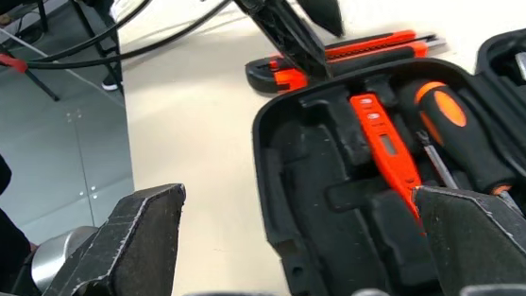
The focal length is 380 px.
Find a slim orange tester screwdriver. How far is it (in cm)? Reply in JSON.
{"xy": [383, 145], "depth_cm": 21.8}
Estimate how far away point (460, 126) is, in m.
0.21
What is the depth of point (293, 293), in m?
0.17
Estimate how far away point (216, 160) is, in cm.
25.8
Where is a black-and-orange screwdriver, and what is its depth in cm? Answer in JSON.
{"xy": [459, 130], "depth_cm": 21.2}
